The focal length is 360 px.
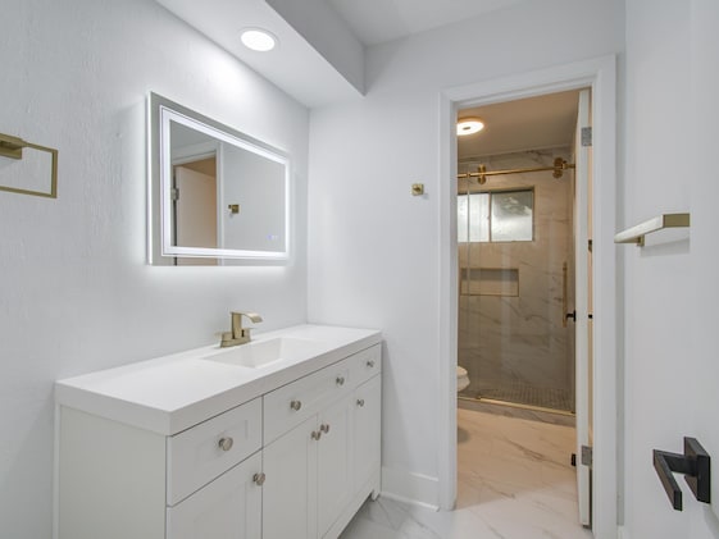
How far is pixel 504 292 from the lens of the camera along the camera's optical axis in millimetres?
3609

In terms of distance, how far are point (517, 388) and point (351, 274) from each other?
2.45 m

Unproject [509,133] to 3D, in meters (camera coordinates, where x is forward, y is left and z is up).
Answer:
(3.15, -1.33, 1.21)

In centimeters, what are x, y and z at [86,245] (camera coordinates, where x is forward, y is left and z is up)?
(117, 87, 8)

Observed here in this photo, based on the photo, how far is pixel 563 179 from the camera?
3.35 m

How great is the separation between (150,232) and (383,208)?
3.72 ft

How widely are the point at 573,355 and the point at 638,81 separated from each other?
2549mm

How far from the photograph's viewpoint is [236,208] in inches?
68.3

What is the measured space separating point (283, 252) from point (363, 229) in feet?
1.52

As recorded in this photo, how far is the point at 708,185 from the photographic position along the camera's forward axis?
0.53m

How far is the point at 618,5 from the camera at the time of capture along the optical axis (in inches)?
59.3

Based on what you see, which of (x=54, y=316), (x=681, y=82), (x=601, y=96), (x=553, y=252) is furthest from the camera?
(x=553, y=252)

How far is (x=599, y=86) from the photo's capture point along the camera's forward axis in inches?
60.3

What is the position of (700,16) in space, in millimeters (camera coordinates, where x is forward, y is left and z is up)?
(549, -535, 398)

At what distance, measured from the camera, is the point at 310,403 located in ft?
4.49

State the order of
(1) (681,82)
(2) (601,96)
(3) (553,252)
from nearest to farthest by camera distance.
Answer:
1. (1) (681,82)
2. (2) (601,96)
3. (3) (553,252)

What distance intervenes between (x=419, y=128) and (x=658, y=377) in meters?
1.48

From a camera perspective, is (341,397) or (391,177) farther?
(391,177)

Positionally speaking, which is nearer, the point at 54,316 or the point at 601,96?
the point at 54,316

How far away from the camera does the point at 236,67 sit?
1709 mm

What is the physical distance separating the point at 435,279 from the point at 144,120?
1429mm

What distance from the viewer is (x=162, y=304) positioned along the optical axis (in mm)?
1391

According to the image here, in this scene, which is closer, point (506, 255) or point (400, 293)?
point (400, 293)
